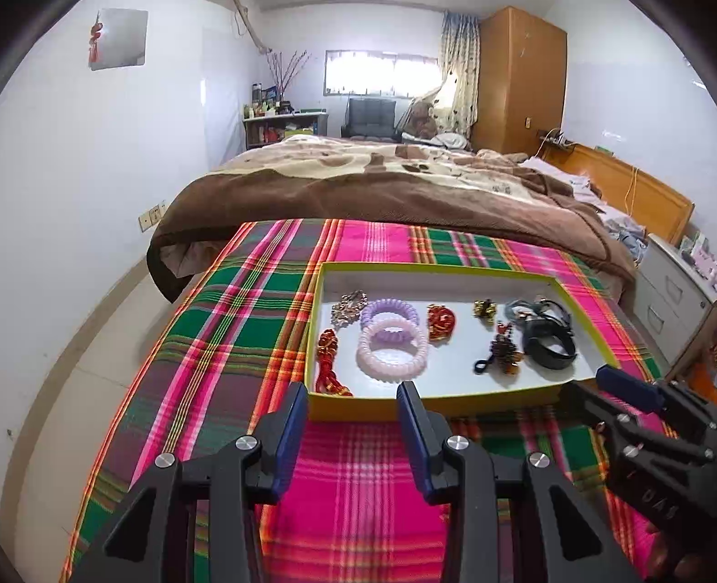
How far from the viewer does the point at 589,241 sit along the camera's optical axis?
70.4 centimetres

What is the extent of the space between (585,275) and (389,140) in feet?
7.708

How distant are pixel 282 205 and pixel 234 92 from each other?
214.7 cm

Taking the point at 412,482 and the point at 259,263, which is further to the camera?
the point at 259,263

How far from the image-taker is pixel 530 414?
0.176 meters

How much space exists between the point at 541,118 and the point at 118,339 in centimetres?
308.9

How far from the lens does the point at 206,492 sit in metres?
0.056

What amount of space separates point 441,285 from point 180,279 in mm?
900

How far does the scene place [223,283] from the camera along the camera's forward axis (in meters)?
0.283

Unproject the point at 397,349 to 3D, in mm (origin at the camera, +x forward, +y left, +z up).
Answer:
(224, -32, -47)

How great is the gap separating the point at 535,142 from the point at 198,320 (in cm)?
253.9

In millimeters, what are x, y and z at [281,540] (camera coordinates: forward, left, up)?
(105, 43, -136)

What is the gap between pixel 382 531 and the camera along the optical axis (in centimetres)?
11.4

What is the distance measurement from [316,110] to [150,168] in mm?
1842

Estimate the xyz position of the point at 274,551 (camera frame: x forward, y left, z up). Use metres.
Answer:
(0.098, 0.046, -0.141)

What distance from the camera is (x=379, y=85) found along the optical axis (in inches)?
92.32

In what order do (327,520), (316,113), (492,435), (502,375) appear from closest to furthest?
1. (327,520)
2. (492,435)
3. (502,375)
4. (316,113)

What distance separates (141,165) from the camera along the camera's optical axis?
1.068 metres

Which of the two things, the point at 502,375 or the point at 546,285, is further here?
the point at 546,285

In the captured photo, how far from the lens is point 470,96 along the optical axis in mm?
2139

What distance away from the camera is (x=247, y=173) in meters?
0.744

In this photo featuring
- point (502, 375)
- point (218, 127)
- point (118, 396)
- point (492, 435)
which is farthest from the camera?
point (218, 127)

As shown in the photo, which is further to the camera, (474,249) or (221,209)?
(221,209)
